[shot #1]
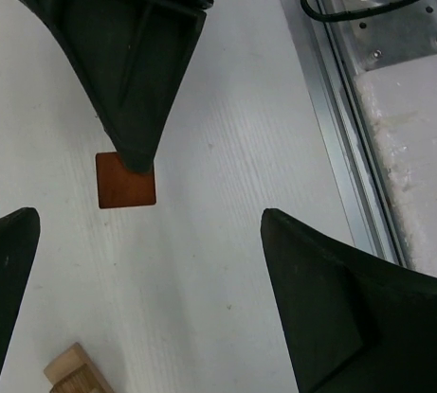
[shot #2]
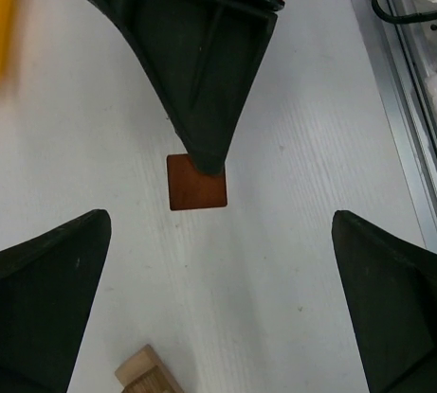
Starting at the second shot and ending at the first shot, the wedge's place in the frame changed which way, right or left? Left.
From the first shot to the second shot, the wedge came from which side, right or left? Left.
